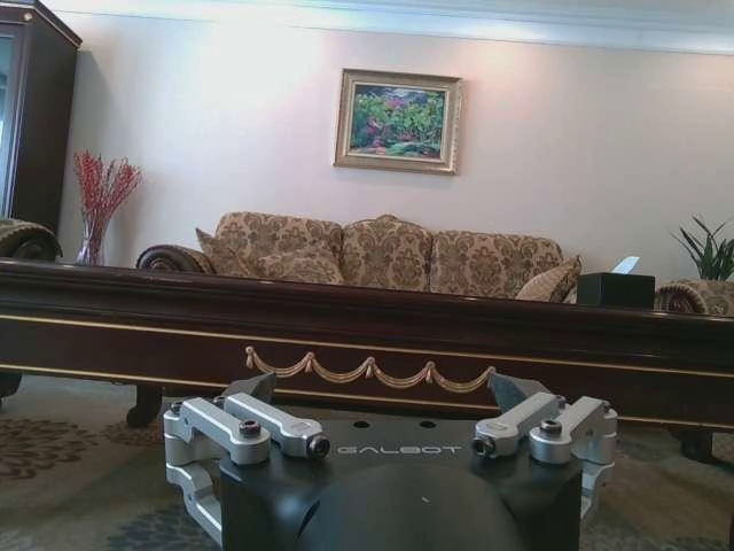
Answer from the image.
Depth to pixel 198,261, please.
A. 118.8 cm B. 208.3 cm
B
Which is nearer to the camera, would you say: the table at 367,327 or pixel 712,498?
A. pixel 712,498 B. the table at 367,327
B
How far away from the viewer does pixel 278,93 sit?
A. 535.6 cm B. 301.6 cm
B
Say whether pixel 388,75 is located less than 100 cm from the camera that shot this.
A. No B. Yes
A
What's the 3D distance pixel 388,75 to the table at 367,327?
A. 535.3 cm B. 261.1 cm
B
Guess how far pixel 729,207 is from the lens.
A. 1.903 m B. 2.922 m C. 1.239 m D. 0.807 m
B
